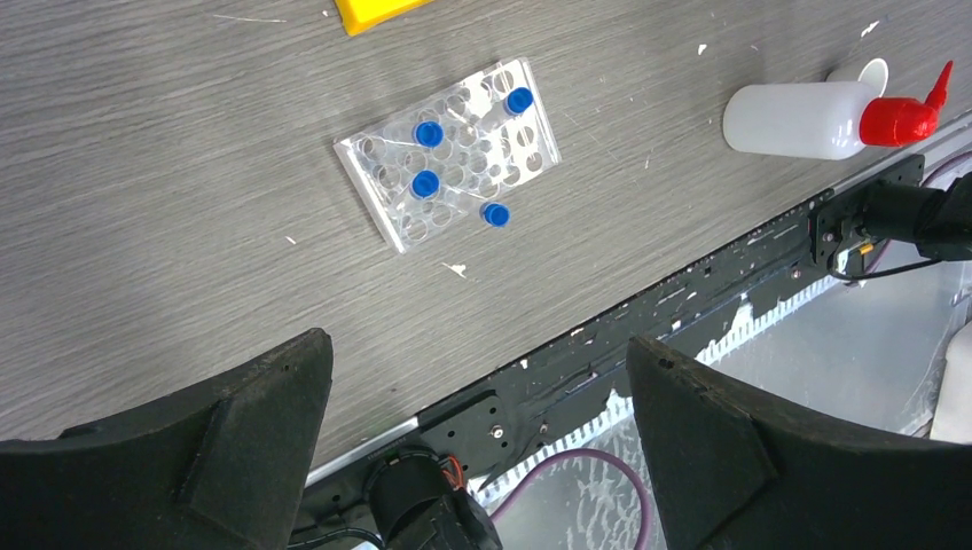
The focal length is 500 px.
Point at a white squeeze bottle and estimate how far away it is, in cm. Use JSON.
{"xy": [818, 119], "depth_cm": 37.4}
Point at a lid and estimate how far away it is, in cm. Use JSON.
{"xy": [899, 120], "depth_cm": 34.0}
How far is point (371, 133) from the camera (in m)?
0.29
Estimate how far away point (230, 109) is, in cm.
28.4
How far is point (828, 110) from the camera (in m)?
0.37
